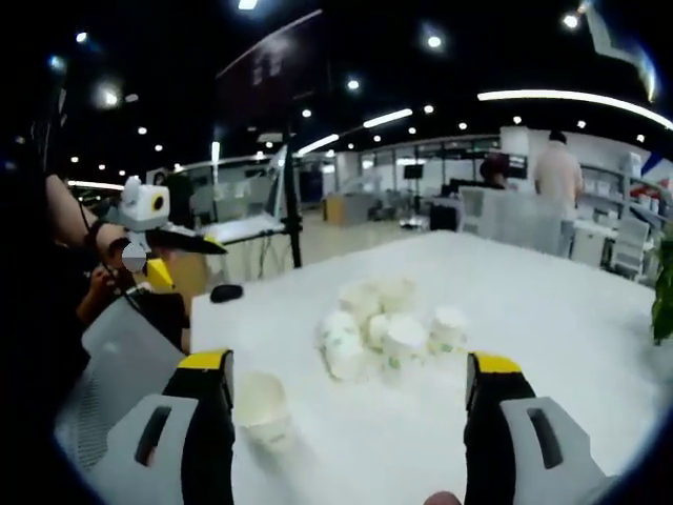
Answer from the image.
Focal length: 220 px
[request] For my depth test, please say which of the point at (166, 236) and the point at (261, 397) is the farther object.
[reply] point at (166, 236)
[request] Depth to the point at (492, 289), please. Give it in millimetres. Leave out the unit.
[reply] 498
[request] How far off is the point at (298, 230) from the point at (492, 289) in millimetres? Leave out the unit.
[reply] 688
[request] Would you say the point at (333, 179) or the point at (226, 403) is farther from the camera?
[reply] point at (333, 179)
[request] in the picture how much farther away the point at (411, 120) is than the point at (298, 230)
Give it in millimetres. Leave out the unit.
[reply] 3895
